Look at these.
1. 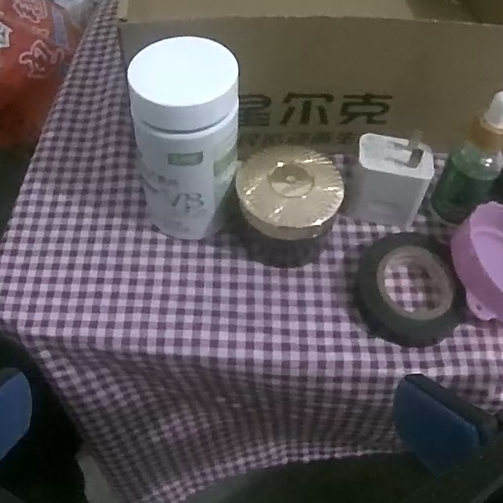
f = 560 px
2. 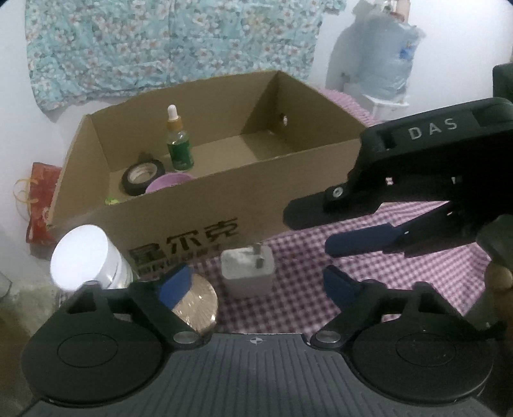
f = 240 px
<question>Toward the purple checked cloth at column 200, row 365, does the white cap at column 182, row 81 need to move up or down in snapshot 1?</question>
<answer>down</answer>
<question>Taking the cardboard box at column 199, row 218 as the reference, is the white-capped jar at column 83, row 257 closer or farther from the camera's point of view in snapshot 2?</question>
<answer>closer</answer>
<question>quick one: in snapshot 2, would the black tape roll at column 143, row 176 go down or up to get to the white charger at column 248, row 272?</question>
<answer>down</answer>
